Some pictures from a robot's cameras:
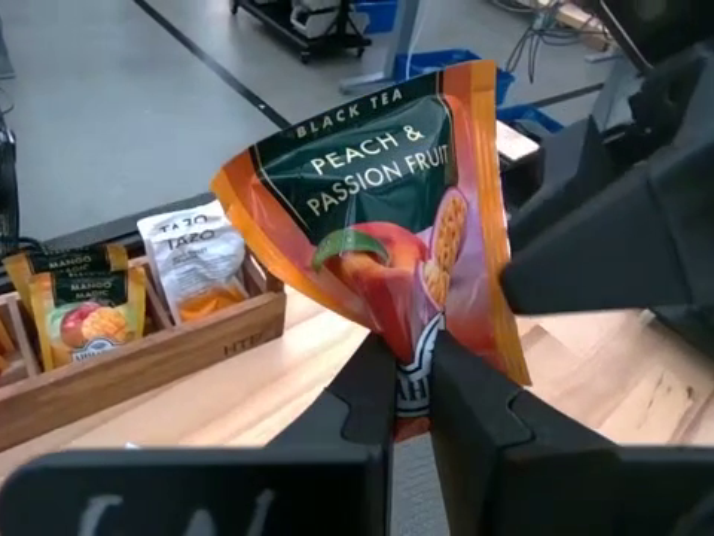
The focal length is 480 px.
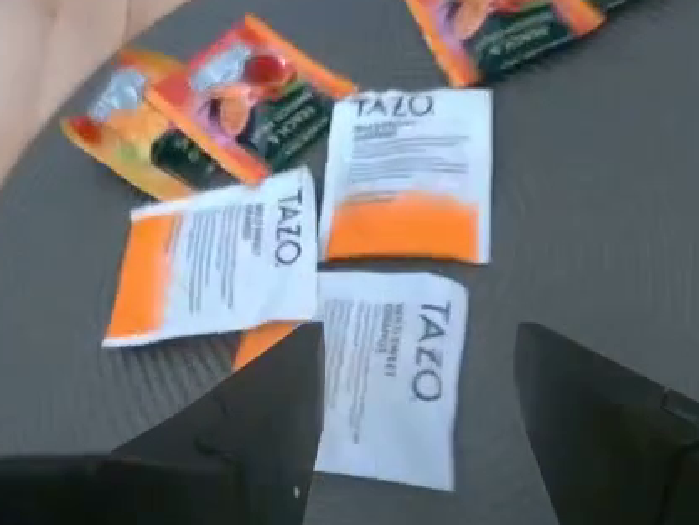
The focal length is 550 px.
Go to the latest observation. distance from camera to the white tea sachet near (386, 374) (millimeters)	178
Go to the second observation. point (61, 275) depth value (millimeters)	231
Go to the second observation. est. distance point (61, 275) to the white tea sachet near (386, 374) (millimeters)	145
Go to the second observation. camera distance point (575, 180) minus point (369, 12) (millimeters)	-61
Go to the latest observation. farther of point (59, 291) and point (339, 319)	point (59, 291)
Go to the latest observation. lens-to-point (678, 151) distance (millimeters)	189
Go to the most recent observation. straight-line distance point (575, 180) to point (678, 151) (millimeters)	38
